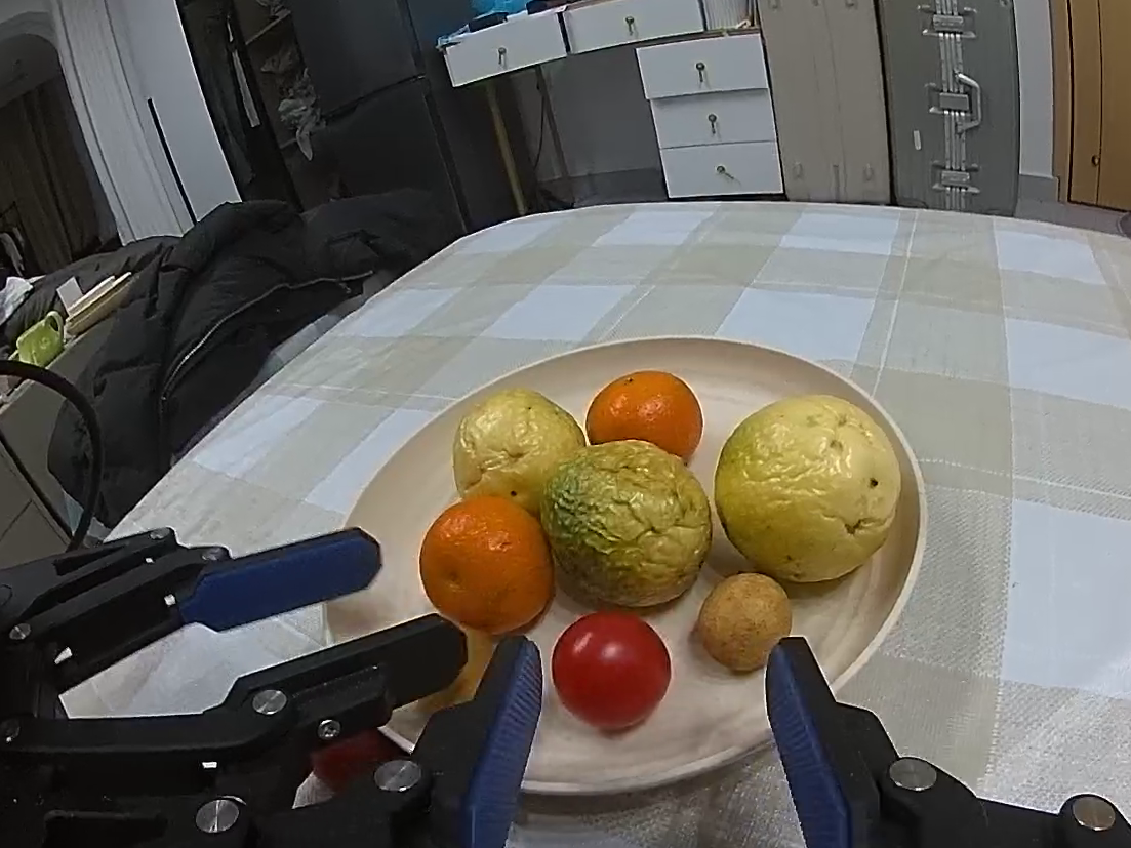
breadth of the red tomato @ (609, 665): 3 cm
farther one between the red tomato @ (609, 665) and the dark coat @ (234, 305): the dark coat
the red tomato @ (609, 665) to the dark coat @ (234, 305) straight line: 74 cm
